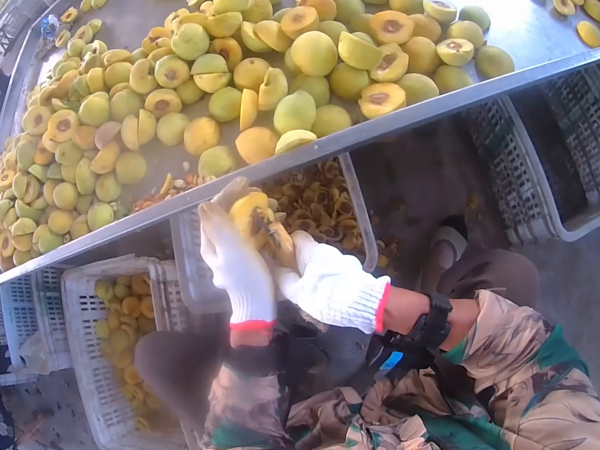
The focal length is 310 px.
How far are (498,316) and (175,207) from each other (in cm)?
38.9

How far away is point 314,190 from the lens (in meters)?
0.662

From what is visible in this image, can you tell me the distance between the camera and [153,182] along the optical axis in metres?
0.463

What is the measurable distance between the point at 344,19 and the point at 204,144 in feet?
0.961

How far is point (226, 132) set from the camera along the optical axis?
0.439m

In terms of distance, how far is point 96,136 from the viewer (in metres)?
0.421

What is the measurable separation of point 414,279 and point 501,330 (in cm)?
47.3

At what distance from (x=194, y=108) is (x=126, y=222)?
0.220 meters

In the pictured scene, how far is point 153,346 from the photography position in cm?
45.4

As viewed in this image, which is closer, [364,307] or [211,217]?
[364,307]

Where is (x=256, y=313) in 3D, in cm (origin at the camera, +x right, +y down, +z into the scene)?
(-4.1, 8.8, 29.7)

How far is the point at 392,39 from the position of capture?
0.362m

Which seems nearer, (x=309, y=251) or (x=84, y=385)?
(x=309, y=251)

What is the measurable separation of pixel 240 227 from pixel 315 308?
0.106 meters

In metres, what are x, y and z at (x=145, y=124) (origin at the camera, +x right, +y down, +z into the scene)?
(-0.240, -0.154, 0.426)

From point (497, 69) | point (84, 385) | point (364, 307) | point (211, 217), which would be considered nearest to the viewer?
point (364, 307)

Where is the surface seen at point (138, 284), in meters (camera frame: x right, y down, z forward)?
(-0.416, 0.164, 0.730)

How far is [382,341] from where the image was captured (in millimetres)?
290

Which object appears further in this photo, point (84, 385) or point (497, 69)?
point (84, 385)

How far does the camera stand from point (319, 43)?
0.353m

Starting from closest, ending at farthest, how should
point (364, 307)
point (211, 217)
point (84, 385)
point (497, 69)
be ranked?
1. point (364, 307)
2. point (211, 217)
3. point (497, 69)
4. point (84, 385)

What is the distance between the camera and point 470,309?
0.254 m

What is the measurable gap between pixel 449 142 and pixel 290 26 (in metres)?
0.534
